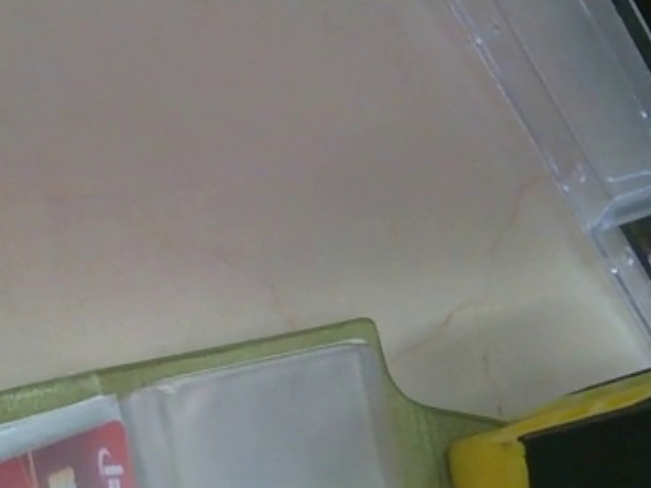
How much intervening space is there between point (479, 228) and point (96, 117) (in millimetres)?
129

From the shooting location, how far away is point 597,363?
27.0cm

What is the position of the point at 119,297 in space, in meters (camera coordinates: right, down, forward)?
(-0.050, 0.013, 0.173)

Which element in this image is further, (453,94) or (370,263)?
(453,94)

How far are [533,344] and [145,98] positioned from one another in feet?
0.49

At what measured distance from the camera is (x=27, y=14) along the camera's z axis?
0.570ft

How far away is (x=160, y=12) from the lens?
19.5 centimetres

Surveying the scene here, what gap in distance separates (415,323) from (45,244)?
112 mm

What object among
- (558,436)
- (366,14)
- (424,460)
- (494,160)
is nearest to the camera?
(558,436)

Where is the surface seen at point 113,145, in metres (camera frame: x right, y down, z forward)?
(-0.053, -0.024, 0.180)

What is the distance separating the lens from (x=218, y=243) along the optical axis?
192 millimetres

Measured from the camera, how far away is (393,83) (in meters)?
0.24

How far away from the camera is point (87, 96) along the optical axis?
0.18 m

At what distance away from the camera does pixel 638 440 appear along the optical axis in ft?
0.52

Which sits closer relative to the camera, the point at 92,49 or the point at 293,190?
the point at 92,49

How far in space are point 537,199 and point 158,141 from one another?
0.14m

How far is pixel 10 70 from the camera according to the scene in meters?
0.17

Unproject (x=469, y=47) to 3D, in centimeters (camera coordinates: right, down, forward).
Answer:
(4.7, -6.5, 26.1)

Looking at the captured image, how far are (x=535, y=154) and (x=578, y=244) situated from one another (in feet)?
0.12

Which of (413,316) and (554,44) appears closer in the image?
(413,316)

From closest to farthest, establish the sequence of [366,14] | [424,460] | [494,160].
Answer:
[424,460]
[366,14]
[494,160]

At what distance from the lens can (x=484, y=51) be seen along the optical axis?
10.43 inches

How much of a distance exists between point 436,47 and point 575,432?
0.450 ft
